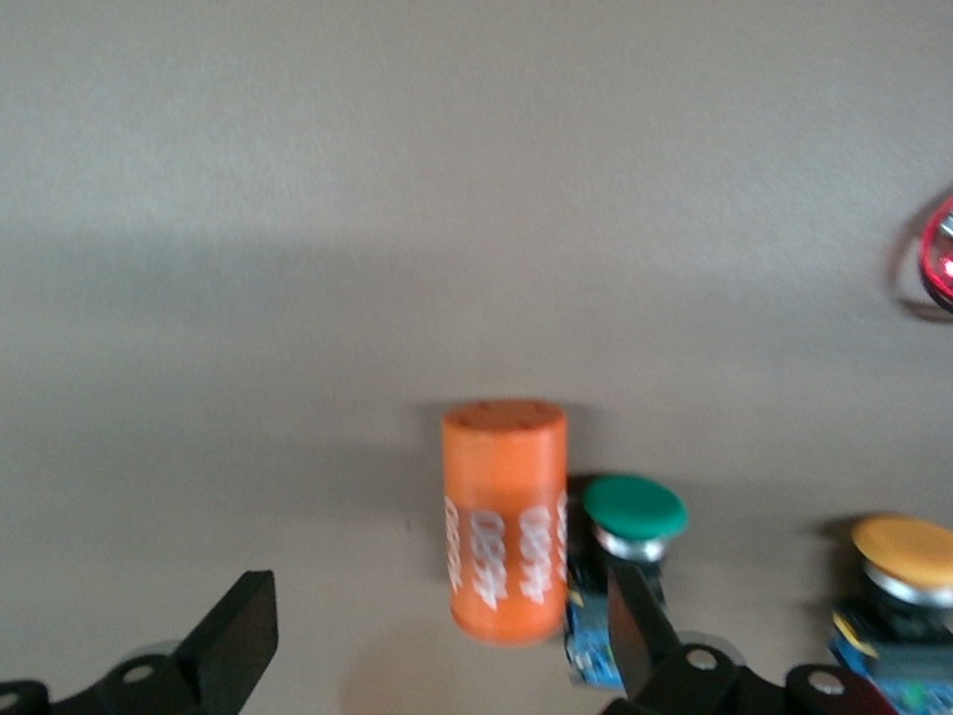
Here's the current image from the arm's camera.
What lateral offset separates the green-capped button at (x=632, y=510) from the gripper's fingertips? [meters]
Right 0.066 m.
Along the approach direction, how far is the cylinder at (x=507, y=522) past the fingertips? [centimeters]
Approx. 3.4 cm.
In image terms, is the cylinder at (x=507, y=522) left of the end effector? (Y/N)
N.
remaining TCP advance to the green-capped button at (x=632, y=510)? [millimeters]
Approx. 50 mm.
